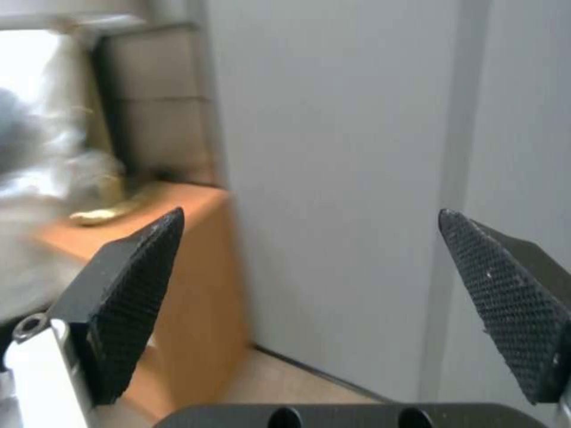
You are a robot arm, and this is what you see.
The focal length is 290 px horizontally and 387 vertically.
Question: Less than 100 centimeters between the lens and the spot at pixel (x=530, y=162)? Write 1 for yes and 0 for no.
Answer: 1

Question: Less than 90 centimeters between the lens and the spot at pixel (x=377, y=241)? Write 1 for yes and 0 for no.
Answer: 1

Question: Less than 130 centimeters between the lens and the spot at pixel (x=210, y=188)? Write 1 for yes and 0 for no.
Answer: 1

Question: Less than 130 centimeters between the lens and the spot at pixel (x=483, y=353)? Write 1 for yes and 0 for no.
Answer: 1

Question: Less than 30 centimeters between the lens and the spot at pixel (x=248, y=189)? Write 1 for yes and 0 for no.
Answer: 0

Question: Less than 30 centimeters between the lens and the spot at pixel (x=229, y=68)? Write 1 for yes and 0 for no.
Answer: 0

